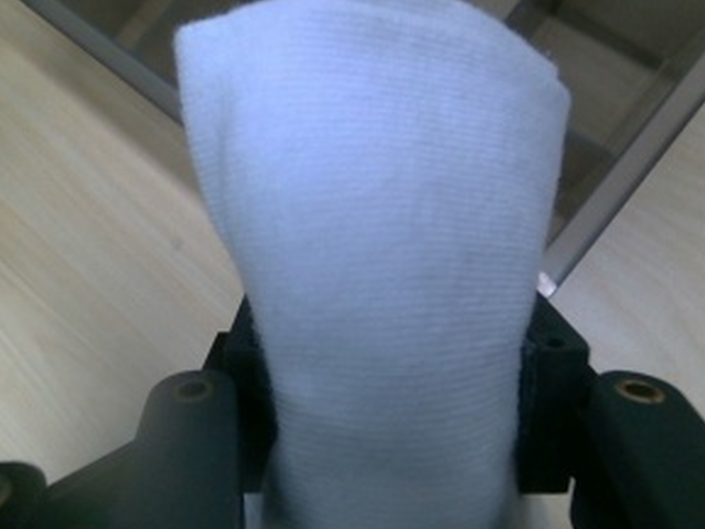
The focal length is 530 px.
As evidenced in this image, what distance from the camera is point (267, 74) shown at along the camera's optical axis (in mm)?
55

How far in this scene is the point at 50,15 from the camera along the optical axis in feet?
0.61

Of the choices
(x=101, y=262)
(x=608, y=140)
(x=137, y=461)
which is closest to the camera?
(x=137, y=461)

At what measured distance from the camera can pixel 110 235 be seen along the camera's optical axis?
25.5cm

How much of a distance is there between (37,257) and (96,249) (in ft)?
0.11

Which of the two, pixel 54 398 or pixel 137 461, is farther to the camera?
pixel 54 398

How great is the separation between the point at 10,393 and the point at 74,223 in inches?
3.46

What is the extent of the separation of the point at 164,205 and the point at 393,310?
0.22 m

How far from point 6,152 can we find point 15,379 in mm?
118

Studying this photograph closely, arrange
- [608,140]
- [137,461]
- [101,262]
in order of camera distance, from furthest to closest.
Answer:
1. [101,262]
2. [608,140]
3. [137,461]

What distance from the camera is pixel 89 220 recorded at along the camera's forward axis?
0.26 metres

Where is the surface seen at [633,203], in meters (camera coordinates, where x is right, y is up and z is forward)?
(0.118, 0.026, 0.226)

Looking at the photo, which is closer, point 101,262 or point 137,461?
point 137,461

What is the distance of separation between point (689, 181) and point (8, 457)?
32.9 centimetres

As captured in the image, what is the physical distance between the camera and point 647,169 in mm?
150

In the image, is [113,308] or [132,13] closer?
[113,308]

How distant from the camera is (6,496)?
0.153 feet

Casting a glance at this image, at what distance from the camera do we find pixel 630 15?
8.87 inches

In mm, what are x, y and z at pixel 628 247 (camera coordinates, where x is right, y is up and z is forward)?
(115, 7, 224)

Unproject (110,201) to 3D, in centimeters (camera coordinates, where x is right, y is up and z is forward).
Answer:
(-12.0, 3.1, 25.9)

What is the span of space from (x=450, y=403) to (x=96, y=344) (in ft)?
0.75

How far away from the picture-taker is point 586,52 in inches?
9.38

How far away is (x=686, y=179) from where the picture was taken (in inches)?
8.86
